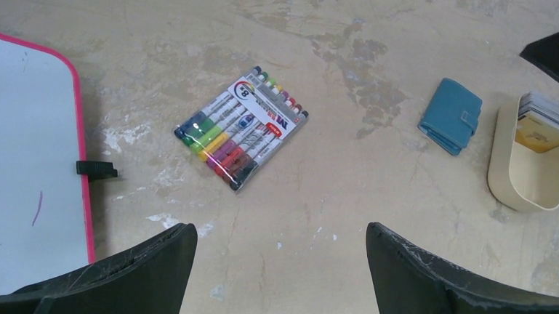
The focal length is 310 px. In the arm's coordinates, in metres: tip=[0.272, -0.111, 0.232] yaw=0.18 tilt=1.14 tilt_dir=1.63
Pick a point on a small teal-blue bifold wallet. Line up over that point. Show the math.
Small teal-blue bifold wallet: at (448, 123)
Spot straight below the gripper: (237, 255)
Error right in the image ≈ 0.294 m
Error up in the image ≈ 0.193 m
Image right, in the arm's axes = (cos(yaw), sin(yaw)) = (cos(0.18), sin(0.18)) = (0.984, 0.179)
Image up, in the arm's axes = (-sin(yaw), cos(yaw)) = (-0.179, 0.984)
Move = error right × image right + error up × image up = 0.294 × (0.984, 0.179) + 0.193 × (-0.179, 0.984) = (0.255, 0.243) m
Target = tip + move = (0.272, -0.111) + (0.255, 0.243) = (0.527, 0.132) m
Distance to move = √(0.255² + 0.243²) = 0.352 m
Lined up already (within 0.02 m)? 0.352 ≥ 0.02, so no
